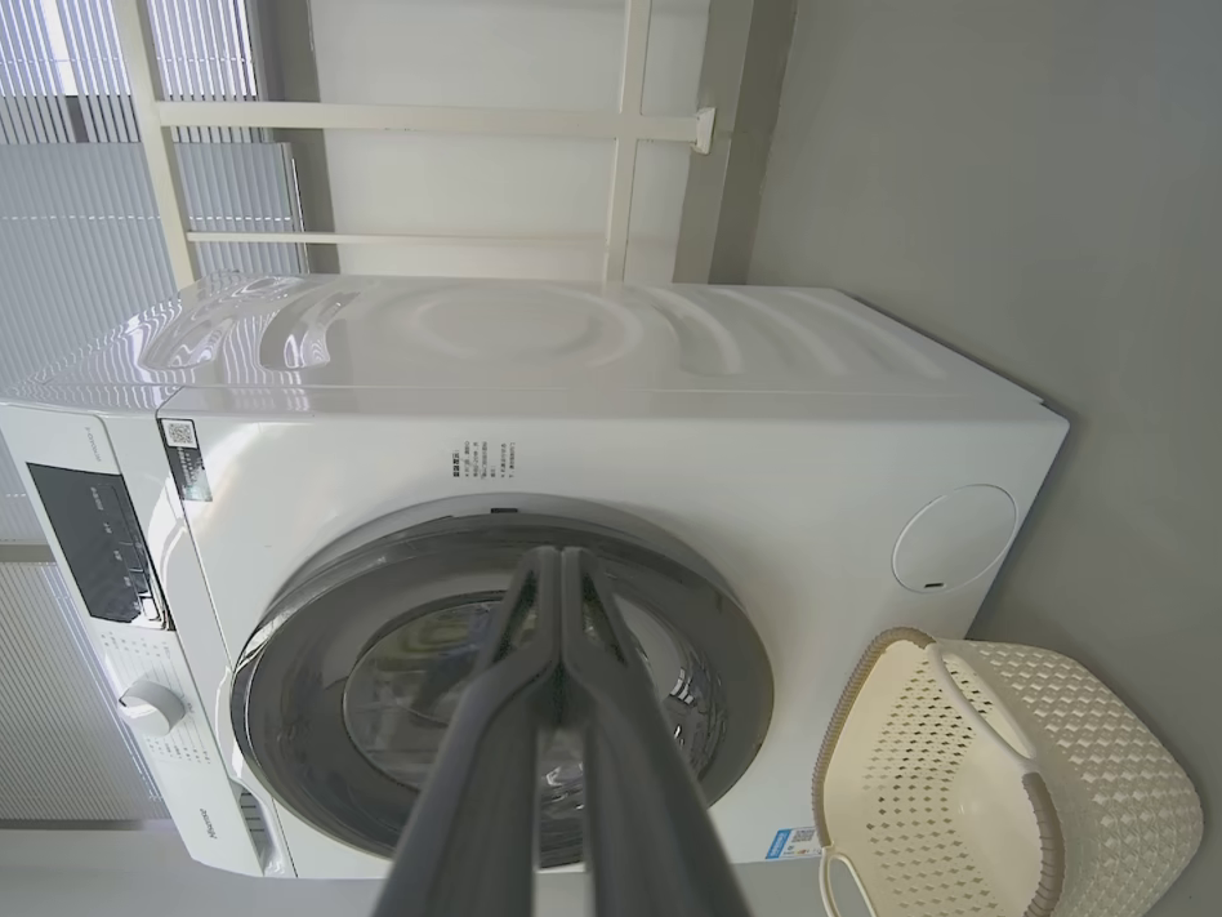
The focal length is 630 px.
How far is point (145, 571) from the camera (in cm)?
48.0
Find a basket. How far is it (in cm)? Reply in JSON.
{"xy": [1002, 797], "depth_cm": 55.7}
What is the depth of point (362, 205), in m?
1.057
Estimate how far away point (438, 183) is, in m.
1.047
